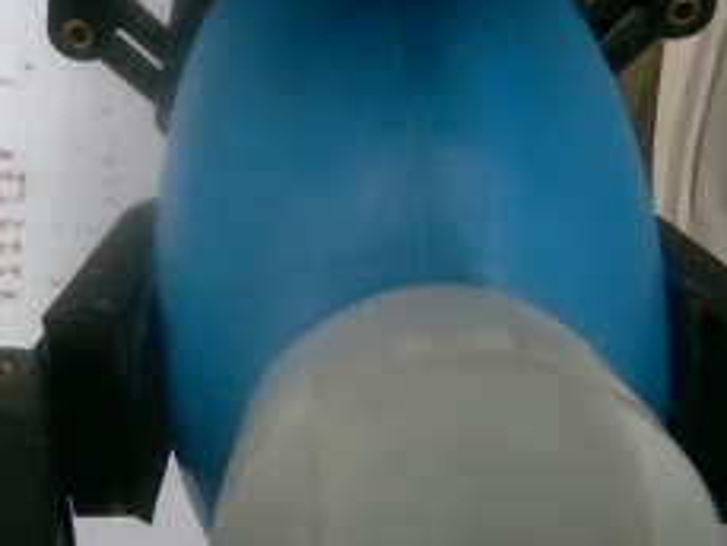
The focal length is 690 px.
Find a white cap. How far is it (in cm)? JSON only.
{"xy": [449, 452], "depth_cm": 5.0}
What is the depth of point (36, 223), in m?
0.325
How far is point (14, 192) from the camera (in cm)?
32.4
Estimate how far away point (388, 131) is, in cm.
6.9
